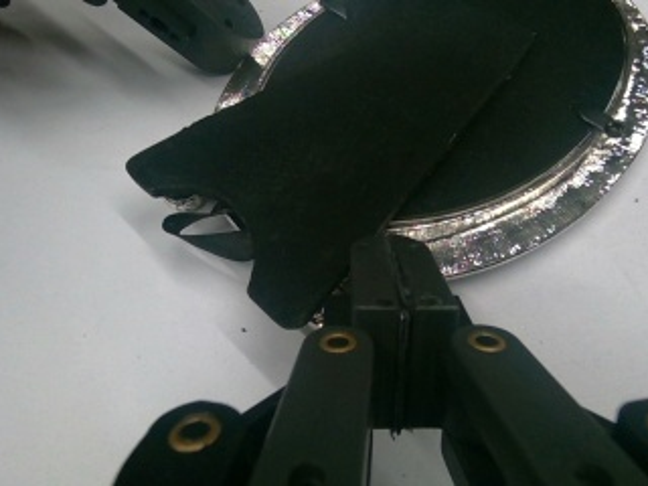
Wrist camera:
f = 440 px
In this image, the depth of the point at (306, 312) is roughly 8.2 cm.
The point at (578, 39) appears at a camera distance of 14.3 cm.
Looking through the camera, the point at (9, 102) is about 15.8 cm away.
distance from the point at (300, 183) to the point at (578, 39) is roughly 11.5 cm
Of the point at (300, 183) and the point at (77, 25), the one in front from the camera's view is the point at (300, 183).
From the lens, the point at (408, 21) is about 15.2 cm away.
